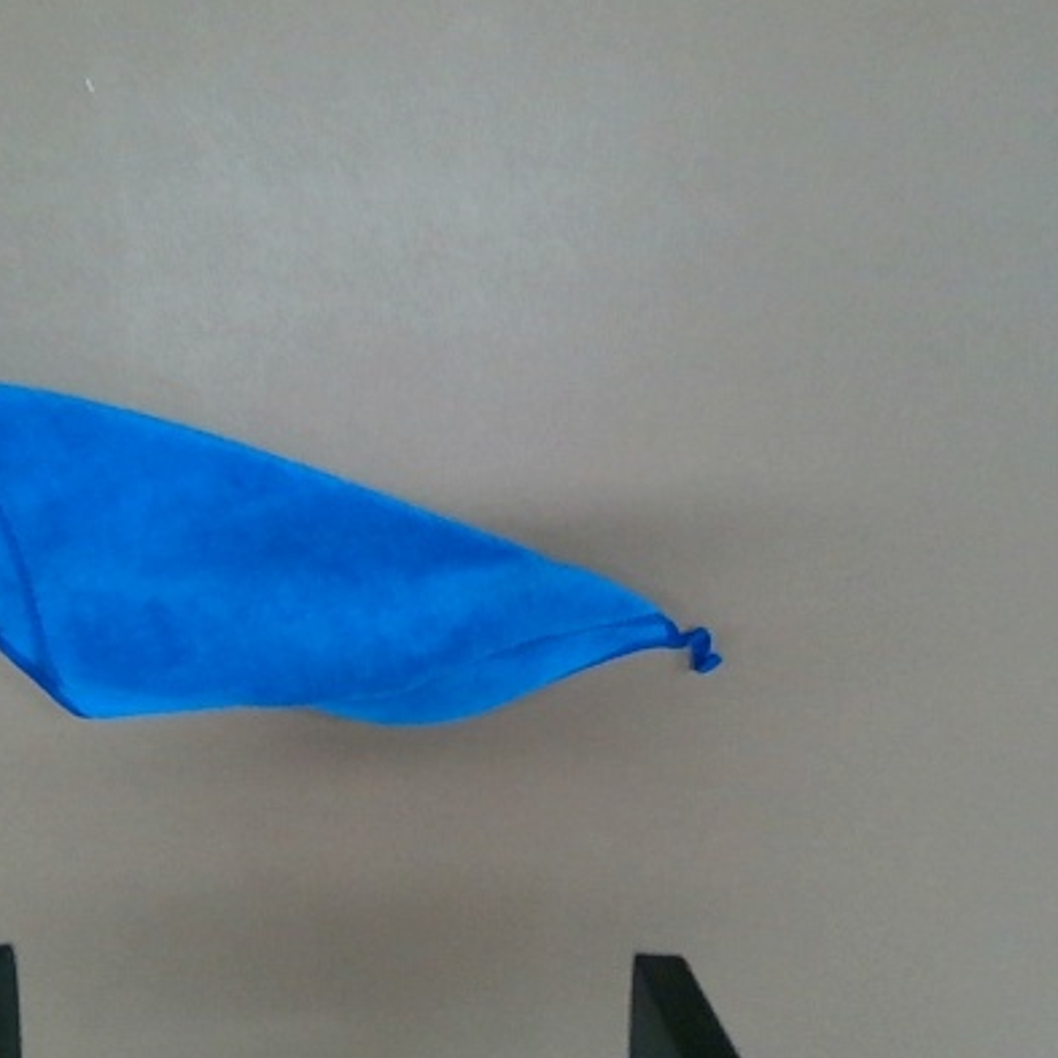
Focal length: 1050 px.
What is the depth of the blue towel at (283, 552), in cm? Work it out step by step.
Actual span ≈ 11.5 cm
Endpoints: (240, 704), (308, 469)
Span in the image = √((308 − 240)² + (704 − 469)²) = 245 px
Depth = focal length × actual span / span in the image = 1050 × 11.5 / 245 = 49.3 cm
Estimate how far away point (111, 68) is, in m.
0.445
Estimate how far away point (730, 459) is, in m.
0.487
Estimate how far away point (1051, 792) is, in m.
0.526
